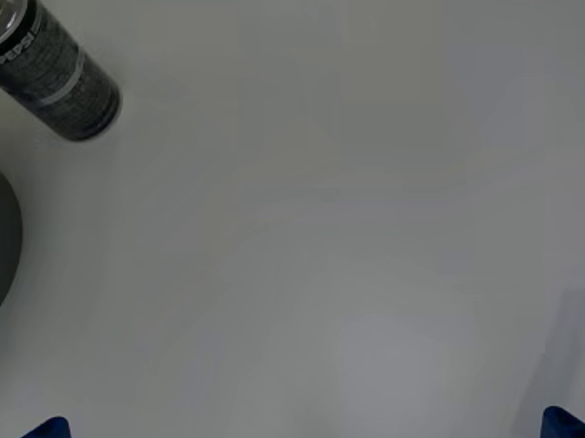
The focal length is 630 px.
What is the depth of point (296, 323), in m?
0.351
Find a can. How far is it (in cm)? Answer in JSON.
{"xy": [31, 55], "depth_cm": 33.9}
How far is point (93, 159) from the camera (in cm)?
41.4
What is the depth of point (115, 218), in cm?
39.8
